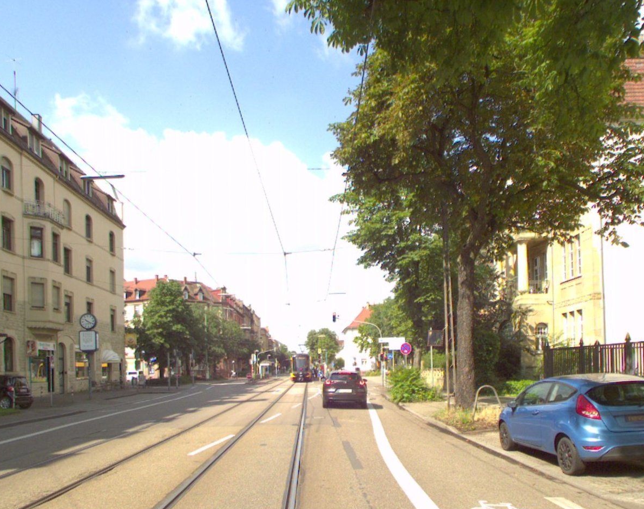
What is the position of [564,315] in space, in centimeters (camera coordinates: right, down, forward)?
(1389, 357, 3057)

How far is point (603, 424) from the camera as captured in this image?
7.17m

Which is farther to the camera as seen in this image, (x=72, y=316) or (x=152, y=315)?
(x=152, y=315)

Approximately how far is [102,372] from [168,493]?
40.1 m

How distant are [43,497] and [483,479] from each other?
5.97 m

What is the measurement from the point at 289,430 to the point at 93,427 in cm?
627

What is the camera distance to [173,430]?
43.8 feet

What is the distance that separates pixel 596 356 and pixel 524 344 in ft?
51.5

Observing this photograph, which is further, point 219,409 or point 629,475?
point 219,409

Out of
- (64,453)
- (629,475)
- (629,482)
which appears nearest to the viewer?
(629,482)

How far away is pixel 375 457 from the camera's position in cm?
864

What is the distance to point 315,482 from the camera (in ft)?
22.4

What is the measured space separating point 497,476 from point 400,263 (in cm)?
1550

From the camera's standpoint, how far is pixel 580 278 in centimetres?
2883

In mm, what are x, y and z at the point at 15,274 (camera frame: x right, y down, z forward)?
(-18220, 1252, 31090)

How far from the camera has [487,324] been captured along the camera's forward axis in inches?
1181

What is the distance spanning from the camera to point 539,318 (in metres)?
31.5

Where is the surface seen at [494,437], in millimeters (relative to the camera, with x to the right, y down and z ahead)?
(3962, 4148, 11591)

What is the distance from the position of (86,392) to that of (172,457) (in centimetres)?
3257

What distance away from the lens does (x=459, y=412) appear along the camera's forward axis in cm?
1364

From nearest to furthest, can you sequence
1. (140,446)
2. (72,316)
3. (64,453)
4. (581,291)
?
(64,453), (140,446), (581,291), (72,316)

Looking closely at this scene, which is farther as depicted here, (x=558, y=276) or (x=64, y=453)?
(x=558, y=276)

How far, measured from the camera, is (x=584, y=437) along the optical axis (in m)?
7.22
